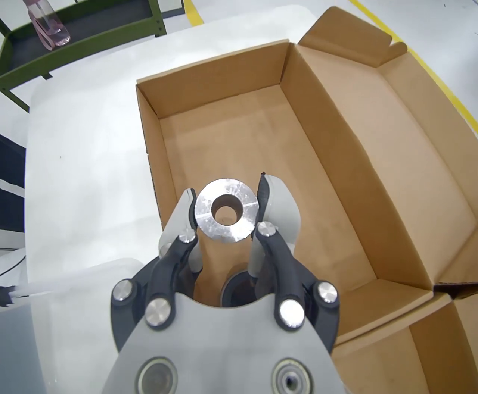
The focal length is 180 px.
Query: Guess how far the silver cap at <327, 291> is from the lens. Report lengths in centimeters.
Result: roughly 6.9 cm
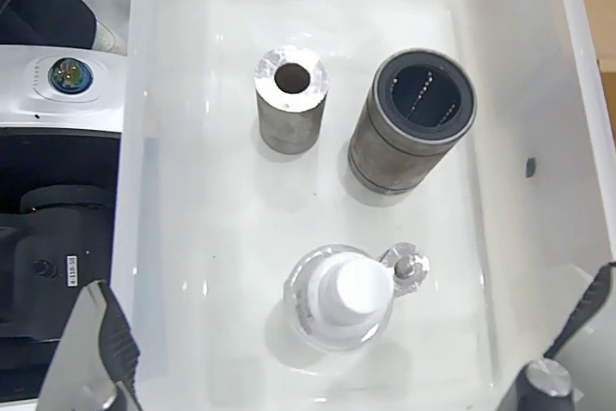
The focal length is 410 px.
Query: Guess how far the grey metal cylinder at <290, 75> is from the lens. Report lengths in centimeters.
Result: roughly 21.4 cm
